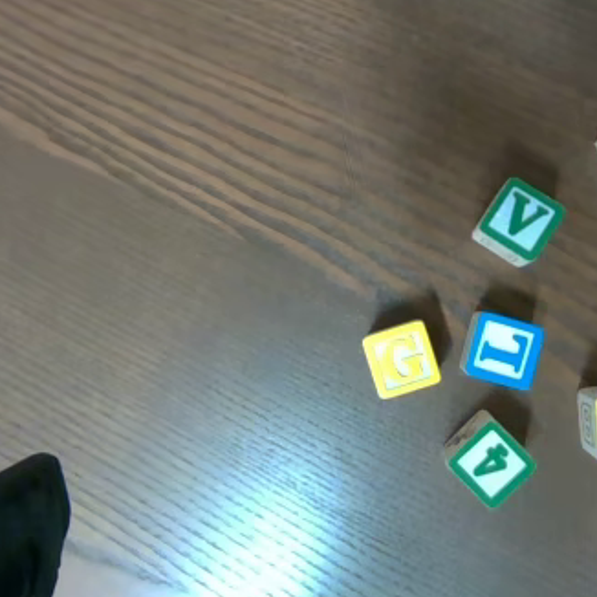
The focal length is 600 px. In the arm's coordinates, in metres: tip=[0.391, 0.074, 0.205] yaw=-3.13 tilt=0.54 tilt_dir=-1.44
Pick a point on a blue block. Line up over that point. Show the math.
Blue block: at (502, 347)
Going straight down, the gripper lands at: (371, 383)
Gap right in the image ~ 0.059 m
Gap up in the image ~ 0.018 m
Image right, in the arm's axes = (cos(yaw), sin(yaw)) = (cos(-3.13), sin(-3.13)) = (-1.000, -0.012)
Image up, in the arm's axes = (-sin(yaw), cos(yaw)) = (0.012, -1.000)
Move = gap right * image right + gap up * image up = 0.059 * (-1.000, -0.012) + 0.018 * (0.012, -1.000) = (-0.059, -0.019) m
Target = tip + move = (0.391, 0.074) + (-0.059, -0.019) = (0.332, 0.055) m
Distance to move = sqrt((-0.059)**2 + (-0.019)**2) = 0.062 m
Lined up before moving (within 0.02 m)? 0.062 >= 0.02, so no
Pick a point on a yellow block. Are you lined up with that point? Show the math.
Yellow block: at (398, 347)
Going straight down, the gripper lands at: (371, 383)
Gap right in the image ~ 0.012 m
Gap up in the image ~ 0.018 m
Image right, in the arm's axes = (cos(yaw), sin(yaw)) = (cos(-3.13), sin(-3.13)) = (-1.000, -0.012)
Image up, in the arm's axes = (-sin(yaw), cos(yaw)) = (0.012, -1.000)
Move = gap right * image right + gap up * image up = 0.012 * (-1.000, -0.012) + 0.018 * (0.012, -1.000) = (-0.012, -0.018) m
Target = tip + move = (0.391, 0.074) + (-0.012, -0.018) = (0.379, 0.056) m
Distance to move = sqrt((-0.012)**2 + (-0.018)**2) = 0.022 m
Lined up (within 0.02 m)? 0.022 >= 0.02, so no
